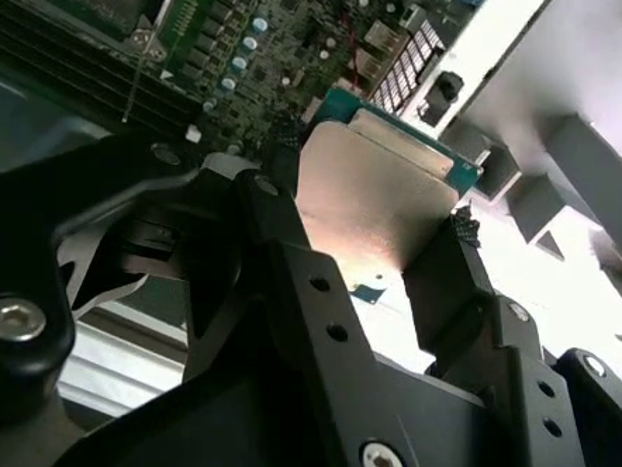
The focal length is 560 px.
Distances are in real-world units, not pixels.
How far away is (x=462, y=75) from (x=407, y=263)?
76mm

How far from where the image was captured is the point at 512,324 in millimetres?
112

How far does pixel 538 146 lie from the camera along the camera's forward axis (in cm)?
37.8

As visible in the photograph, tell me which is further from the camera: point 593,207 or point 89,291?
point 593,207

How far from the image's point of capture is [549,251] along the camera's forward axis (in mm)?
378

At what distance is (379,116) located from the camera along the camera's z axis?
134 millimetres

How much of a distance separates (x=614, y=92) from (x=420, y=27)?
155mm

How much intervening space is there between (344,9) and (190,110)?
4.45 inches

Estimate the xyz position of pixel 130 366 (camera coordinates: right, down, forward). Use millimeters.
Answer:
(-167, 123, 519)

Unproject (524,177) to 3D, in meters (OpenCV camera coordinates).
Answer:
(0.151, -0.039, 0.391)

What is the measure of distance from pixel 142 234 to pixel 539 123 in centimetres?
33.0

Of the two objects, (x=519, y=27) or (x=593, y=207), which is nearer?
(x=519, y=27)

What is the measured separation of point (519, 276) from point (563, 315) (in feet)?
0.201

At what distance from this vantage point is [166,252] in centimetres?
10.9

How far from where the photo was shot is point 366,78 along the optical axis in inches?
12.72

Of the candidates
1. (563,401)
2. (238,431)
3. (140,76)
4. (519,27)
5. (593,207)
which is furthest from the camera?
(140,76)

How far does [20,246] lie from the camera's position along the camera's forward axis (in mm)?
73

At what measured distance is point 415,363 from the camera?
0.502 m

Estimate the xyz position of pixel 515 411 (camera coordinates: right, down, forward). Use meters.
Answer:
(0.031, 0.027, 0.084)

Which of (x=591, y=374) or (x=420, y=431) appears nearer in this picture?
(x=420, y=431)

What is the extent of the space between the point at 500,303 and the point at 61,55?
0.316 meters

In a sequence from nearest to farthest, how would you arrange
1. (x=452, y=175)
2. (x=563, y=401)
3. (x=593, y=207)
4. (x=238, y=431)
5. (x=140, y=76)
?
(x=238, y=431) → (x=563, y=401) → (x=452, y=175) → (x=593, y=207) → (x=140, y=76)

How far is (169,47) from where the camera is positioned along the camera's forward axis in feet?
1.097
